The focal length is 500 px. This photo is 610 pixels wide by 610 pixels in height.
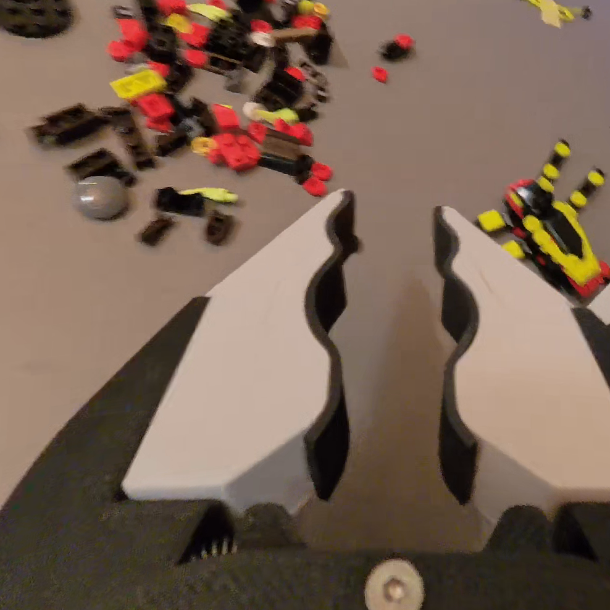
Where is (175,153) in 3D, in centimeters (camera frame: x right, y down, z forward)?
(-5.0, -6.2, 21.1)

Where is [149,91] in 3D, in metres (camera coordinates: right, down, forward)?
(-0.060, -0.087, 0.209)

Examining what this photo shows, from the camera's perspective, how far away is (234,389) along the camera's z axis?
82 mm

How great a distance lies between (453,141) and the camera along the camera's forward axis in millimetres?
254

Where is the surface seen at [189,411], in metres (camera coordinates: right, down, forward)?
(-0.016, 0.015, 0.080)

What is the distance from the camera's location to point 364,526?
17.8 centimetres

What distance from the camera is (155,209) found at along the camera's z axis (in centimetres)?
20.0

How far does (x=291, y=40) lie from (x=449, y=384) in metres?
0.228

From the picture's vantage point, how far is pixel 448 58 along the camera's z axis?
27.9 centimetres

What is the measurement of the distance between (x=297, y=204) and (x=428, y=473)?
121 mm

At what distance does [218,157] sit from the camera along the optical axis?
20.8cm

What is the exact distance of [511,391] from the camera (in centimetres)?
7.4

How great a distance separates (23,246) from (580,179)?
0.910 ft

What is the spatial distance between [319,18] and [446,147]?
0.311 ft

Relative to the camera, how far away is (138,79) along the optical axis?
8.24 inches

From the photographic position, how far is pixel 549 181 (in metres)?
0.263
